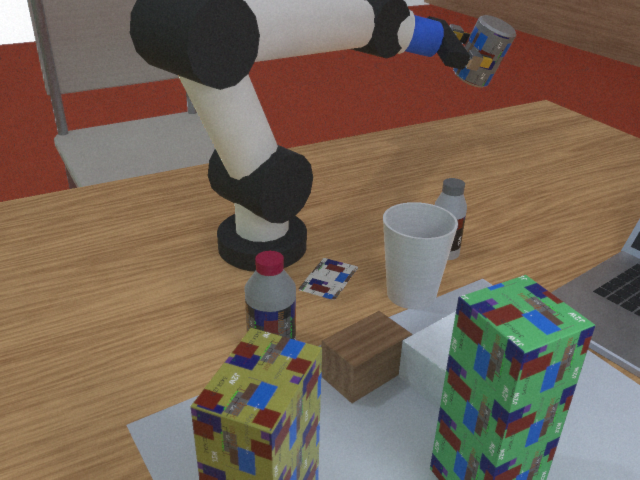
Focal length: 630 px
Estimate how far from the lens the cup near (416,255) is. In cm, please. Format: JSON
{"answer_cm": 75.3}
How far does the camera sit from the point at (54,466)? In cm, please. Format: JSON
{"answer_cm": 59.2}
Would you say the block near (363,355) is behind the card near (328,278), depth-wise, from the camera's view? Format: JSON
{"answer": false}
What is the depth value of the point at (371,295)? In cm, please. Format: JSON
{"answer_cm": 83.1}
Looking at this photo, what's the depth of the box near (508,383)? In cm, please. Format: JSON
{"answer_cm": 46.1}
What distance is the point at (200,442) from the camera at? In cm, please. Format: JSON
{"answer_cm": 45.3}
